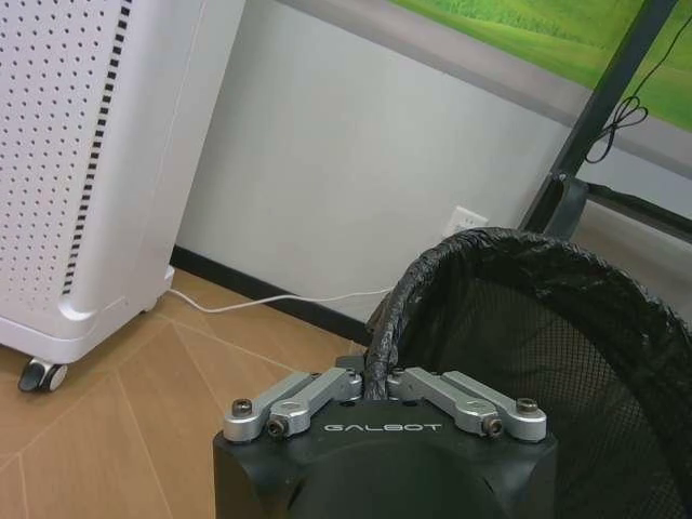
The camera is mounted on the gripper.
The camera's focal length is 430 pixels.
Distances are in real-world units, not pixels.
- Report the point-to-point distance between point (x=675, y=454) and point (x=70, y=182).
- 62.2 cm
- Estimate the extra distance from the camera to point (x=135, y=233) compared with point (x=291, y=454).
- 50.4 cm
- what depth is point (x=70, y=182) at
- 51.0 cm
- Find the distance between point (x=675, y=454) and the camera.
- 23.6 cm
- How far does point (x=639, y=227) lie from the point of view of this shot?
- 98.3 cm
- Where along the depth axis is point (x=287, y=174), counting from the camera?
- 101.3 cm
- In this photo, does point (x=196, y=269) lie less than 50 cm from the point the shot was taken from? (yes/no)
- no
